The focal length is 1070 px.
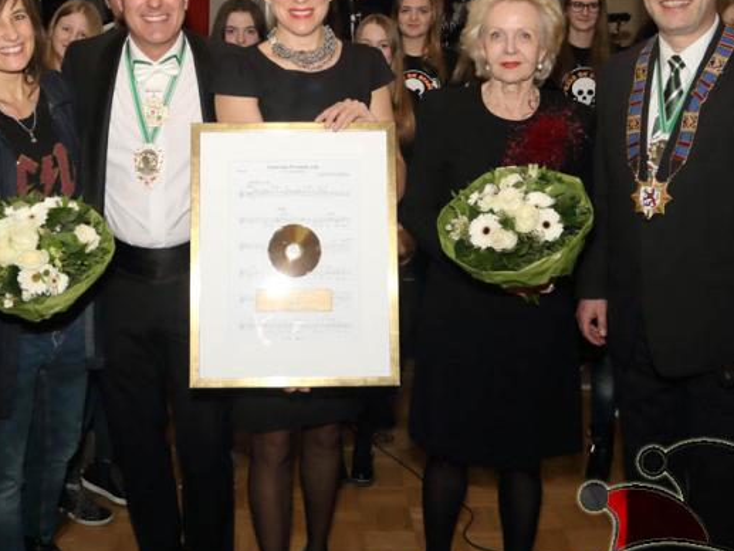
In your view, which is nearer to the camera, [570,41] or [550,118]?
[550,118]

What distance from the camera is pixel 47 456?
3045 millimetres

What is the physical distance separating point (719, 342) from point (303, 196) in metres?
1.10

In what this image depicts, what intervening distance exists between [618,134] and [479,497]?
172cm

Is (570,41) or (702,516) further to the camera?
(570,41)

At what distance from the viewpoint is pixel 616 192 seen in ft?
9.32

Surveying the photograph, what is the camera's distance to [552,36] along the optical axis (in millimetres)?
2832

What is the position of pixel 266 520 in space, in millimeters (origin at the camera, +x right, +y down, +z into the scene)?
(-275, 663, 2936)

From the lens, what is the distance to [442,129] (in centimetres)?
287

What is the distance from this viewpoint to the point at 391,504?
4.01 m

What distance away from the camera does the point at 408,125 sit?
3689 mm

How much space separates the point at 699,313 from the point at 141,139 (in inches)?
58.5

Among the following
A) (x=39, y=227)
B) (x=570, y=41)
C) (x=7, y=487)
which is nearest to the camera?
(x=39, y=227)

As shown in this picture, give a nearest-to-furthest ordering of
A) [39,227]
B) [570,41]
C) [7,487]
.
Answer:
[39,227]
[7,487]
[570,41]

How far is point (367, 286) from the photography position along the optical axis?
263 cm

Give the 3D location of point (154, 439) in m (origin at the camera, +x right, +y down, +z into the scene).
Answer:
(-0.59, 0.46, 2.98)

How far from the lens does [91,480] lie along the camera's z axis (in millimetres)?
4000

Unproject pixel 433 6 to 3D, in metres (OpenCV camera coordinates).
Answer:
(0.29, -1.16, 4.62)

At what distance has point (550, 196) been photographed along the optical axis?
8.31 feet

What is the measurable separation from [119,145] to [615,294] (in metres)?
1.38

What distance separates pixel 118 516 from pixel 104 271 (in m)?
1.45

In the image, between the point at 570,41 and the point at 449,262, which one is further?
the point at 570,41

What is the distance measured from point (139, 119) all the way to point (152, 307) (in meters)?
0.50
